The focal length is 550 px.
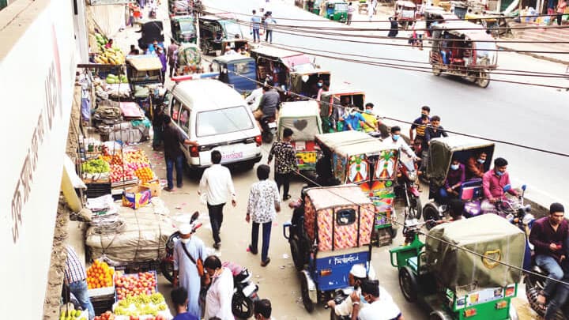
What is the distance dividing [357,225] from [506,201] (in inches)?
135

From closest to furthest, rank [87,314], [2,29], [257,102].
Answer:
1. [2,29]
2. [87,314]
3. [257,102]

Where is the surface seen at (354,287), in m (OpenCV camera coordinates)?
(0.87, 1.58, 6.79)

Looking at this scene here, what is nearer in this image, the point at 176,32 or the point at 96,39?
the point at 96,39

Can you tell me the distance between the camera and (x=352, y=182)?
10141 millimetres

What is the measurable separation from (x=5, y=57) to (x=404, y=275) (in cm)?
709

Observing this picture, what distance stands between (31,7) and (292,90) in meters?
14.3

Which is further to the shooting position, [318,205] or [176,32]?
[176,32]

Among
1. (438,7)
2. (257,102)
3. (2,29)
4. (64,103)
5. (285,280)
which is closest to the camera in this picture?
(2,29)

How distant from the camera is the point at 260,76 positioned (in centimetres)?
2050

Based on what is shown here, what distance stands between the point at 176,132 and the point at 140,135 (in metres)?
3.86

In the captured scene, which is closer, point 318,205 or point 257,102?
point 318,205

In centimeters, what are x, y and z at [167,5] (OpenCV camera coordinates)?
(-1000, -1322, 4694)

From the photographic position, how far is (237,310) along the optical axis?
8070 millimetres

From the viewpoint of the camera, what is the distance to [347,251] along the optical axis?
26.6 ft

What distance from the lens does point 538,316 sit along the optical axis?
8.07m

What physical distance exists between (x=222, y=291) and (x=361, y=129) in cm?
789

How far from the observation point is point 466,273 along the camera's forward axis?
278 inches

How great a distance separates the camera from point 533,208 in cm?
1106

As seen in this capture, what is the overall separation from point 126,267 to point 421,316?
468 cm

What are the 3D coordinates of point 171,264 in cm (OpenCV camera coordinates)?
(-181, 167, 873)

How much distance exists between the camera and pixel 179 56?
22.7 metres

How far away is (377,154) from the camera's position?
10.2 metres
